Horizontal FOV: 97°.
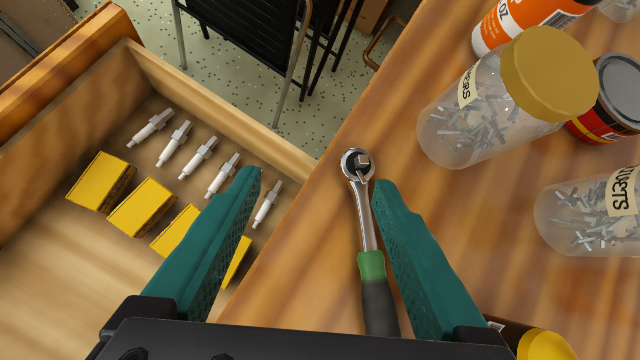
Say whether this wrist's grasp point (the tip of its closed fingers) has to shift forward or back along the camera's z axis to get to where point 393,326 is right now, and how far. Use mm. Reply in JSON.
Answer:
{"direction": "forward", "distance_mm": 63}

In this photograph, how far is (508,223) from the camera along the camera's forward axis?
0.305 metres

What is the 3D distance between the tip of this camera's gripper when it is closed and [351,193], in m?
0.104

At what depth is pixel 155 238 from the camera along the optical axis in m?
0.355

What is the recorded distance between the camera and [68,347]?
0.334m

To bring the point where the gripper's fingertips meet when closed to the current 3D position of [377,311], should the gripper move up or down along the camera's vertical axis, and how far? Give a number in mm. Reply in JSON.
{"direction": "down", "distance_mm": 104}

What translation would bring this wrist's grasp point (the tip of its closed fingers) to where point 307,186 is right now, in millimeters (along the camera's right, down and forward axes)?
(-10, 3, 101)

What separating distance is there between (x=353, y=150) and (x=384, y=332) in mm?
156

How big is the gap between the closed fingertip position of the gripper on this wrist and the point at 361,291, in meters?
0.128

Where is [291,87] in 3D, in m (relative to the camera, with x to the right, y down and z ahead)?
(-0.130, -0.422, 1.301)

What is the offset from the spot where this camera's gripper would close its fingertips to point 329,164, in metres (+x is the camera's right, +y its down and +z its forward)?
(0.011, -0.018, 0.110)

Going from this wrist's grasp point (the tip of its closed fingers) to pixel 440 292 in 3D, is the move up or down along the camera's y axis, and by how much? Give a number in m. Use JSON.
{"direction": "down", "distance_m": 0.031}

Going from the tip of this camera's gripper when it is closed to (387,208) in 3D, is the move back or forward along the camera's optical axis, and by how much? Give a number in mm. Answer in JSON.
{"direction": "back", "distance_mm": 31}

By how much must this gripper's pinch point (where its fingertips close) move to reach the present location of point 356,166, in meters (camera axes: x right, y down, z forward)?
(0.034, -0.015, 0.089)

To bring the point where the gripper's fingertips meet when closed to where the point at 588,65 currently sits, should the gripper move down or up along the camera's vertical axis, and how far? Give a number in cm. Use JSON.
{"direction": "up", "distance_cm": 8.6}

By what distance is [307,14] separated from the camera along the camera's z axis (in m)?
0.751

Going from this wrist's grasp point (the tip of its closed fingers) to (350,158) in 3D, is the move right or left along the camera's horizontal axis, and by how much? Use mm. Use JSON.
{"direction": "right", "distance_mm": 30}

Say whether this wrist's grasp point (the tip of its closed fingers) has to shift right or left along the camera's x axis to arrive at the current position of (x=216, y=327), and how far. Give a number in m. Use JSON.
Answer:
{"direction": "left", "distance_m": 0.019}
